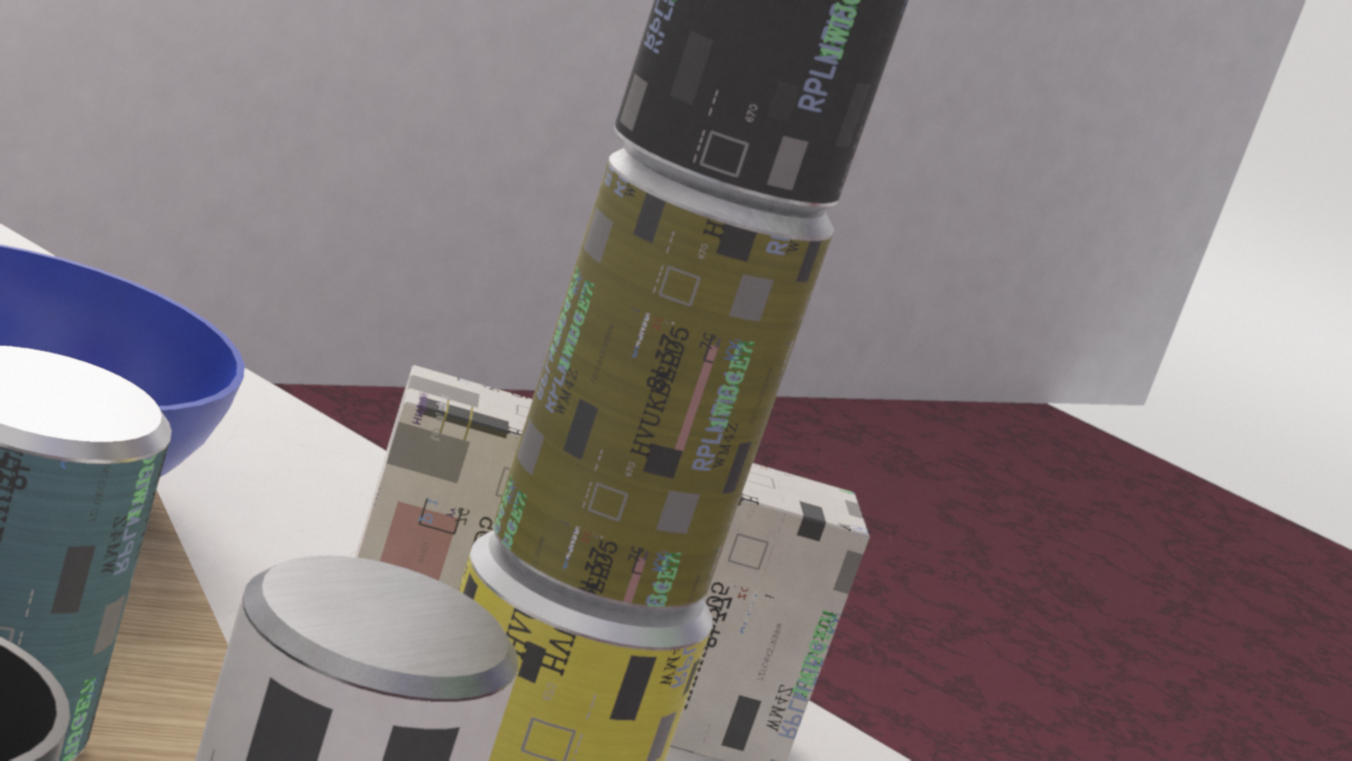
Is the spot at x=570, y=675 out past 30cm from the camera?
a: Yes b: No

a

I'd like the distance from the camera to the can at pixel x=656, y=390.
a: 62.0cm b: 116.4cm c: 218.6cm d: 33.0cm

a

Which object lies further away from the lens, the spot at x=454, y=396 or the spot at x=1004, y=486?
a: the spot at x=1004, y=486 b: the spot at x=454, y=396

a

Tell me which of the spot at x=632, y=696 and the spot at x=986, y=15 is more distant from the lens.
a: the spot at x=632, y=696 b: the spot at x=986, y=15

b

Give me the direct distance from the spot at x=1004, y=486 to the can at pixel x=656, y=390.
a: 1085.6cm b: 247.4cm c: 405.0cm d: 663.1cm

c

